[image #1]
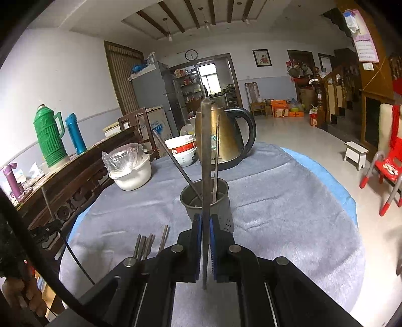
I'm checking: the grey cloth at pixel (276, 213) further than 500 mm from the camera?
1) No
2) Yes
1) No
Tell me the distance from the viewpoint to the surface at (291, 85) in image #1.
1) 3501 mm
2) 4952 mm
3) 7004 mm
1) 3501 mm
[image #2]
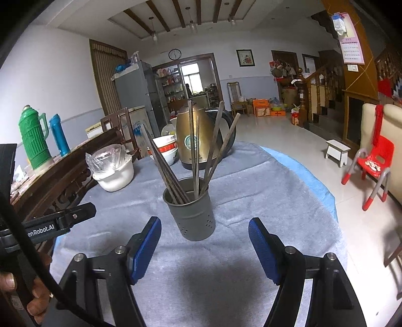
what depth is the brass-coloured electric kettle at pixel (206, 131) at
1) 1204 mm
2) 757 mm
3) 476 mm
3) 476 mm
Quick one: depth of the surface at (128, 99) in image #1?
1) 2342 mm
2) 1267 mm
1) 2342 mm
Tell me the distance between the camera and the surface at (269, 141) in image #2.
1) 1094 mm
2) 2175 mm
2) 2175 mm
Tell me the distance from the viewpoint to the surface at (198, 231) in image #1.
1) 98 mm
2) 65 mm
1) 98 mm
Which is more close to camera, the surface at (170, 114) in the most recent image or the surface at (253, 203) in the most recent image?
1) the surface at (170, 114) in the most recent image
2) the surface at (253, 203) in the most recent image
2) the surface at (253, 203) in the most recent image
